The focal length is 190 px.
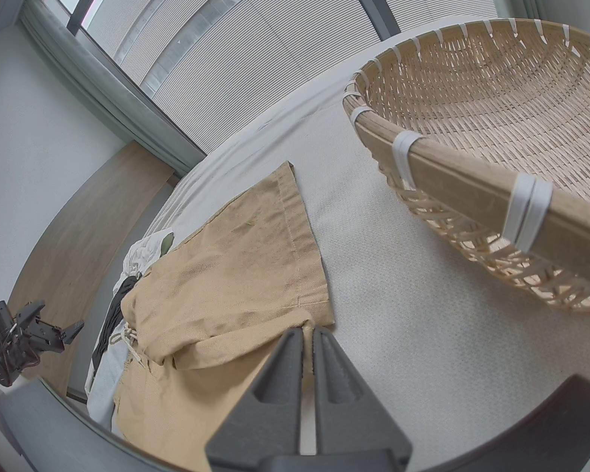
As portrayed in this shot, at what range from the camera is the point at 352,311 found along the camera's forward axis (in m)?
0.111

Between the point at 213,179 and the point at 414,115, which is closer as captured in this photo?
the point at 414,115

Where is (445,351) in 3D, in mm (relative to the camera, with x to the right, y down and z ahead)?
(68, 55, 67)

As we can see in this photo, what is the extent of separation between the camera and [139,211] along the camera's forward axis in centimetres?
98.4

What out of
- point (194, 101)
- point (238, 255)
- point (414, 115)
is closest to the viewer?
point (414, 115)

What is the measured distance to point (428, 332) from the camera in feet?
0.253

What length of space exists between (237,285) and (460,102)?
27.4 cm

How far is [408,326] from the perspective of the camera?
85 mm

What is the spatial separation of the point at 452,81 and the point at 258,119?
0.884 metres

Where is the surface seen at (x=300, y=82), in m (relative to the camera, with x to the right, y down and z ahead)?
(0.020, -0.847, 0.899)

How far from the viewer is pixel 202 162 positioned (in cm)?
110.5

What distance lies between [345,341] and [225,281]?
12.7 cm

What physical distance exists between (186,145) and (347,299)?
4.668 ft

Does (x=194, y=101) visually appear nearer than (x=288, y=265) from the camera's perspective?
No

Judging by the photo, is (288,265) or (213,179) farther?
(213,179)

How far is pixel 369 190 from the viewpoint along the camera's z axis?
0.508ft

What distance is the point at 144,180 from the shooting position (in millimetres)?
1063

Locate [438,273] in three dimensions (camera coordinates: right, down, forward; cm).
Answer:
(7.6, 2.1, 8.7)

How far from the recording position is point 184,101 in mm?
985

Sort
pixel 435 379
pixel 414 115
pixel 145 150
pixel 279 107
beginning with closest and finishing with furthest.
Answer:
pixel 435 379
pixel 414 115
pixel 279 107
pixel 145 150

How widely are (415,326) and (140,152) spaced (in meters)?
1.624

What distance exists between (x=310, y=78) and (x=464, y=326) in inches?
47.84

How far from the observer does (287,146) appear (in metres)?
0.336
